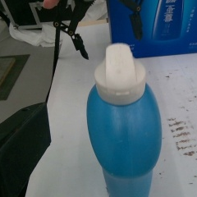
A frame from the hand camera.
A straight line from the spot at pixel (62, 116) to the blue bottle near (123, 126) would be 0.243 m long.
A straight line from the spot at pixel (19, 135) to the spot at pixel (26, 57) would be 1.835 m long.
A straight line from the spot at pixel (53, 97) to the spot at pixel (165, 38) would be 0.281 m long.
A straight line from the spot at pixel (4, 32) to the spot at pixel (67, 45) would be 2.017 m long.
